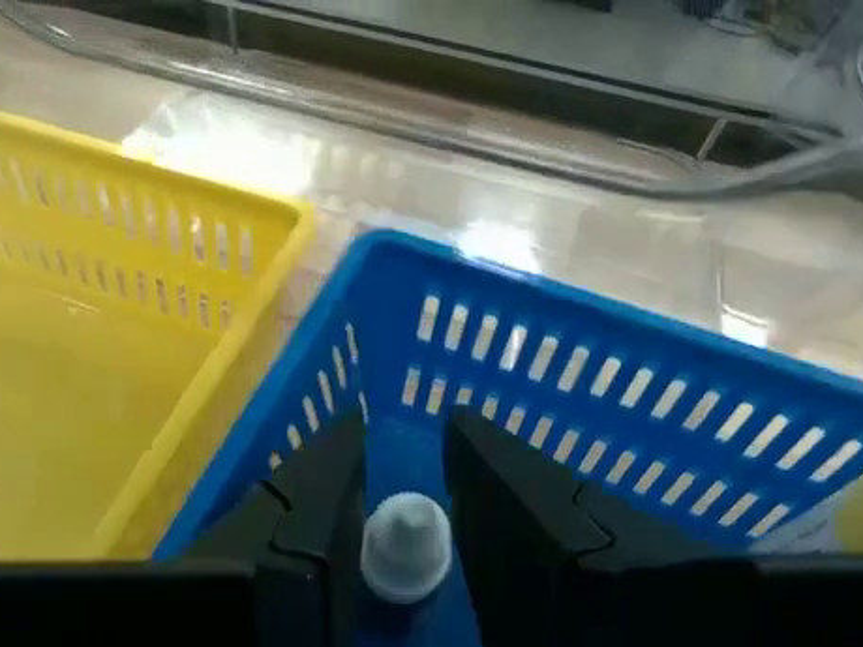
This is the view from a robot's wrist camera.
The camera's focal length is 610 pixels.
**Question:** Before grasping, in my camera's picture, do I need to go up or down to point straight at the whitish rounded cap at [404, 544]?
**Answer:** Down.

